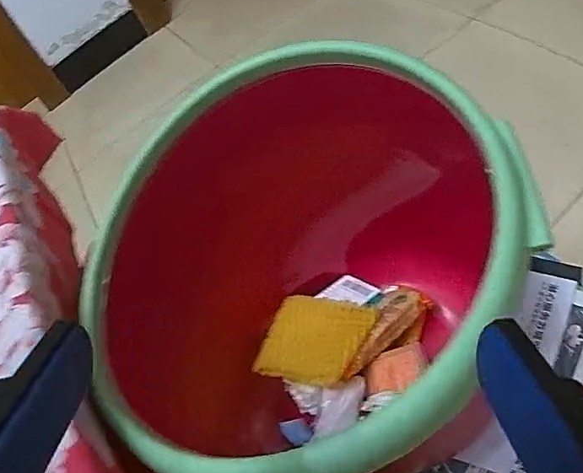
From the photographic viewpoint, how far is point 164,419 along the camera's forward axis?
287mm

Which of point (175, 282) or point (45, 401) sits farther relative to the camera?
point (175, 282)

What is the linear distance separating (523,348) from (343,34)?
1.29 metres

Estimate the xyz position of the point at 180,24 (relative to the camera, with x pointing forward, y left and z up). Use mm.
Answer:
(1655, 383, 729)

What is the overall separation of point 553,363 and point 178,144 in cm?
33.6

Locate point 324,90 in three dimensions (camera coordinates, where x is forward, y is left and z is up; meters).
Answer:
(0.310, -0.021, 0.090)

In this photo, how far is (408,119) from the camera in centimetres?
29.3

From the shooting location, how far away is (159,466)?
0.652ft

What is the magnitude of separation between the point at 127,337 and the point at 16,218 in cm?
10.5

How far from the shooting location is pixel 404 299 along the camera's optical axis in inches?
16.53

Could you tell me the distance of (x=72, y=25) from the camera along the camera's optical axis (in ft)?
5.05

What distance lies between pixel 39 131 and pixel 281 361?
13.16 inches

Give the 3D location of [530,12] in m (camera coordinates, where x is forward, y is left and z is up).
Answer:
(1.051, -0.572, 0.518)

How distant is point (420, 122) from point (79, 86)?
5.498 feet

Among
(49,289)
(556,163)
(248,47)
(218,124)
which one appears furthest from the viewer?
(248,47)

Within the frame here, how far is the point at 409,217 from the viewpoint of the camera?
400mm

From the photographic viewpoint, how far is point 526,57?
97.4cm

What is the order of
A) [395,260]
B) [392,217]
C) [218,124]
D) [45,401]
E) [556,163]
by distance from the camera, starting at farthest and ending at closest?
[556,163] → [395,260] → [392,217] → [218,124] → [45,401]

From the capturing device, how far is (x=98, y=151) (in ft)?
4.51

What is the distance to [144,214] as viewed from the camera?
32.8 centimetres

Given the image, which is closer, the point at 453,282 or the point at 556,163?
the point at 453,282

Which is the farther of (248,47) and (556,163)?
(248,47)

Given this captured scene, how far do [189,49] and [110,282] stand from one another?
137.8 centimetres
